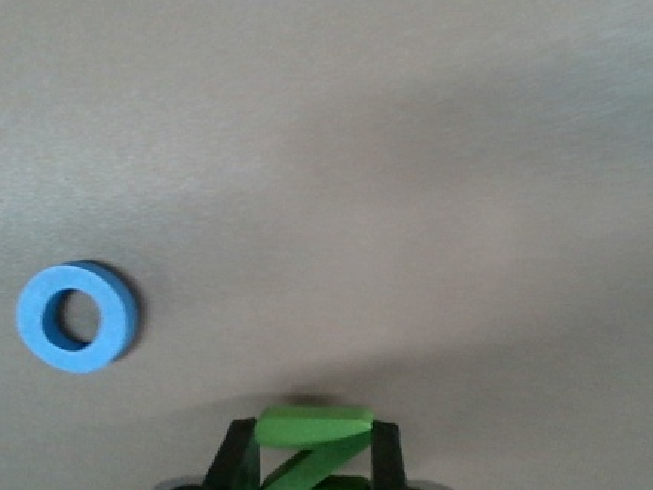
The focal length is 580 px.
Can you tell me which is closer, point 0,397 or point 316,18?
point 316,18

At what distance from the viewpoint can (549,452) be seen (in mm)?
166

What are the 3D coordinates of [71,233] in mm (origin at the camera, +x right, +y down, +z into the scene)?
(-73, -3, 168)

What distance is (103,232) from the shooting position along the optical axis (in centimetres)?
16.7

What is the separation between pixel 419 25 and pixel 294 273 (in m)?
0.075

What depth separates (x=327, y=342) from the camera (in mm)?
167

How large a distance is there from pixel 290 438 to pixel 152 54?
0.110 meters

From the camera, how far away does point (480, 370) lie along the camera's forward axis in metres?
0.164

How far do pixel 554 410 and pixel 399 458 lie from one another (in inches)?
2.20

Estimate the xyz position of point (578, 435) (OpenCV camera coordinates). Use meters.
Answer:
(0.074, 0.056, 0.165)

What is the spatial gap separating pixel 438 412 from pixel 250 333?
0.196 feet

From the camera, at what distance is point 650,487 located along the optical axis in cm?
16.5

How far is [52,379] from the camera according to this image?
175 mm

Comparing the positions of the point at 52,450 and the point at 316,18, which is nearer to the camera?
the point at 316,18

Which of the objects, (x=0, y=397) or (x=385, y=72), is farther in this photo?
(x=0, y=397)

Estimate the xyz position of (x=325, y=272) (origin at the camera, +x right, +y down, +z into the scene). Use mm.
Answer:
(0, 8, 164)

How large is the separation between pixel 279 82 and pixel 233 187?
1.24 inches

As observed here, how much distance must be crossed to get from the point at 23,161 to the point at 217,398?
0.289 feet

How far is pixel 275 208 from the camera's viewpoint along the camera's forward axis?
16.2 cm

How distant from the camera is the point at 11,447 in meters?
0.180

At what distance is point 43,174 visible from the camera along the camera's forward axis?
0.166m
